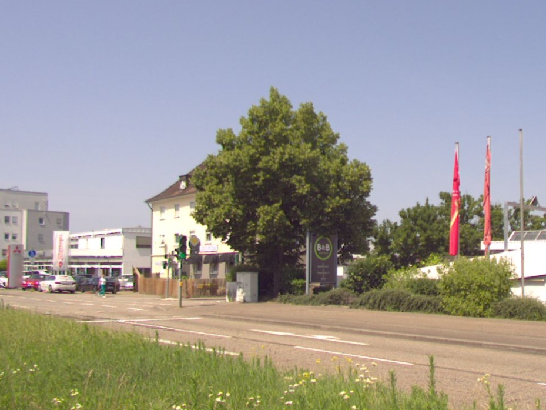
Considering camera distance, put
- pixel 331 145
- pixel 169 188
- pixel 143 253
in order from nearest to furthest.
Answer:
pixel 331 145
pixel 169 188
pixel 143 253

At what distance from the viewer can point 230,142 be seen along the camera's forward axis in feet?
101

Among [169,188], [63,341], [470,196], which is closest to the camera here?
[63,341]

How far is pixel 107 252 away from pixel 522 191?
61.0 m

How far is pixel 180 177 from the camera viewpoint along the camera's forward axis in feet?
208

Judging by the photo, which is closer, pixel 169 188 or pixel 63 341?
pixel 63 341

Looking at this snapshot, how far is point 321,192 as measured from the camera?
2950 centimetres

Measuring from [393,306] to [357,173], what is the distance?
7.41 metres

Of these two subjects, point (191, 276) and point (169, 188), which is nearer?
point (191, 276)

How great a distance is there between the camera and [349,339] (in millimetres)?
14498

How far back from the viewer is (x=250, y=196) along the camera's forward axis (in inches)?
1152

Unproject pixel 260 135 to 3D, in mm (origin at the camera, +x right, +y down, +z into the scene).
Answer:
(-512, -3230, 29056)

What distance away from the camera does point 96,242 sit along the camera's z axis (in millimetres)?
80518

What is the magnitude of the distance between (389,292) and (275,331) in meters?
7.20

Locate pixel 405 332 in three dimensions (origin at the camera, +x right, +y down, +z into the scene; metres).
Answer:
(3.58, 3.32, 15.37)

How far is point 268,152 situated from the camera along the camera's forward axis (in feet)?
96.9

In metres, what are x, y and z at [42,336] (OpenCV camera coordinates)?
(-3.61, 2.05, 9.84)

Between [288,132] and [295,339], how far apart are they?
16.0m

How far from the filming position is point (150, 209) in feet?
222

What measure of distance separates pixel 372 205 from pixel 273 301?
6.95 metres

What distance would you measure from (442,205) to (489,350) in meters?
40.9

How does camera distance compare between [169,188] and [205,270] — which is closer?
[205,270]

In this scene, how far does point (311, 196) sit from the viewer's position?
102 feet
